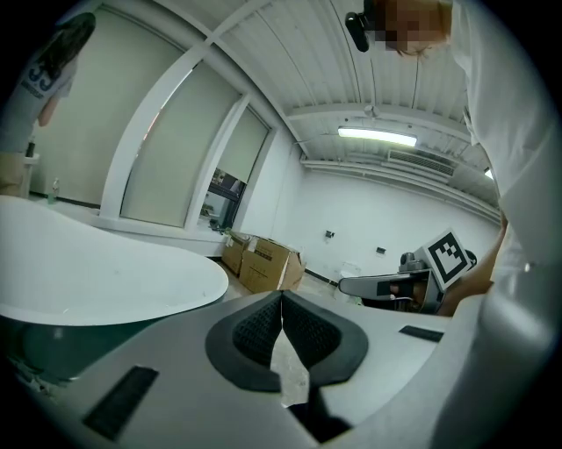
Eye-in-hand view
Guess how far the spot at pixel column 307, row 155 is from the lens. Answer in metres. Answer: 3.161 m
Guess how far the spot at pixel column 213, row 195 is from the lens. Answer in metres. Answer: 2.048 m
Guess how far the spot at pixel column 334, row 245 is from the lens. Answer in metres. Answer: 2.911 m
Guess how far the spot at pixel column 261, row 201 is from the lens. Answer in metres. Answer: 2.499 m
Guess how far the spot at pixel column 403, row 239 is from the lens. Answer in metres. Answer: 2.204 m
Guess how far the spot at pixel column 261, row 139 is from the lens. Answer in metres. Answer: 2.302 m
